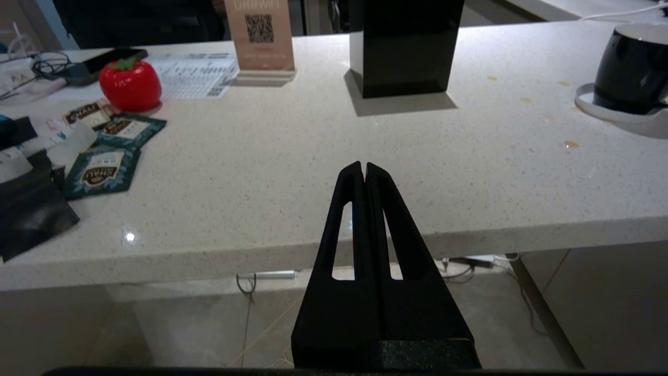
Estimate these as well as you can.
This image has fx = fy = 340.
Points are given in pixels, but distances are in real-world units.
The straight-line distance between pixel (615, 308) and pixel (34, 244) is 120.2 cm.
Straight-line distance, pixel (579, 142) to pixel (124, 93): 55.4 cm.
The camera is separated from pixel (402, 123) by 44.2 cm.
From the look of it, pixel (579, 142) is 39.9 cm from the camera.
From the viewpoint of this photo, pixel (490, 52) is 62.3 cm away.
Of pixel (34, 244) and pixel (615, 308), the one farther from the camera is pixel (615, 308).
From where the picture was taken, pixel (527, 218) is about 30.5 cm away.
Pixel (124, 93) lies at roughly 42.1 cm from the camera.
